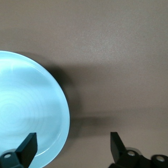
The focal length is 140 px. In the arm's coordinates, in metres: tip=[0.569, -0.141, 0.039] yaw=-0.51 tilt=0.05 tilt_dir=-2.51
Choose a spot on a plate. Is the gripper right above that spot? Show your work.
Plate: pixel (10, 110)
Going straight down, the gripper lands at: (75, 120)
Gap right in the picture ≈ -0.098 m
Gap up in the picture ≈ 0.016 m
Picture right, in the arm's axes = (cos(yaw), sin(yaw)) = (cos(-0.51), sin(-0.51)) = (0.873, -0.488)
Picture up, in the arm's axes = (-sin(yaw), cos(yaw)) = (0.488, 0.873)
Move = gap right * picture right + gap up * picture up = -0.098 * (0.873, -0.488) + 0.016 * (0.488, 0.873) = (-0.078, 0.062) m
Goal = tip + move = (0.569, -0.141) + (-0.078, 0.062) = (0.491, -0.079) m
Length of the move = sqrt((-0.078)^2 + 0.062^2) = 0.100 m
Lined up (within 0.02 m)? 0.100 >= 0.02, so no
